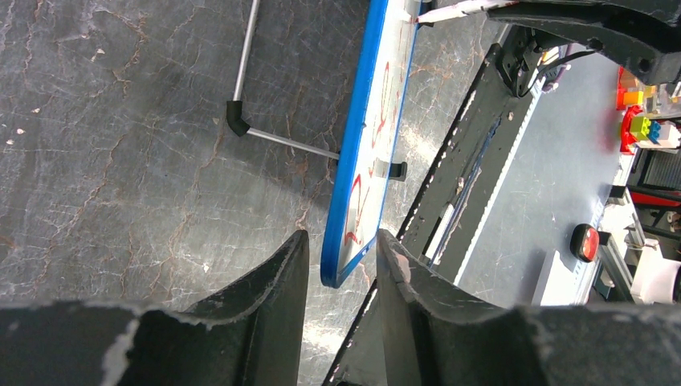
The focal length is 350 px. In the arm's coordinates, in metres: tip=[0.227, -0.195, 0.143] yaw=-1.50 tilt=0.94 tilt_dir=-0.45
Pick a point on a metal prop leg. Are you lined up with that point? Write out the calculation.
Metal prop leg: at (239, 126)
Spot straight below the gripper: (341, 237)
Offset right in the image ≈ -0.001 m
Offset up in the image ≈ 0.057 m
Image right, in the arm's axes = (cos(yaw), sin(yaw)) = (cos(-1.50), sin(-1.50)) = (0.071, -0.997)
Image up, in the arm's axes = (-sin(yaw), cos(yaw)) = (0.997, 0.071)
Move = offset right * image right + offset up * image up = -0.001 * (0.071, -0.997) + 0.057 * (0.997, 0.071) = (0.057, 0.005) m
Goal = tip + move = (0.227, -0.195) + (0.057, 0.005) = (0.284, -0.190) m
Distance to move = sqrt(0.057^2 + 0.005^2) = 0.057 m
Lined up (within 0.02 m)? 0.057 >= 0.02, so no
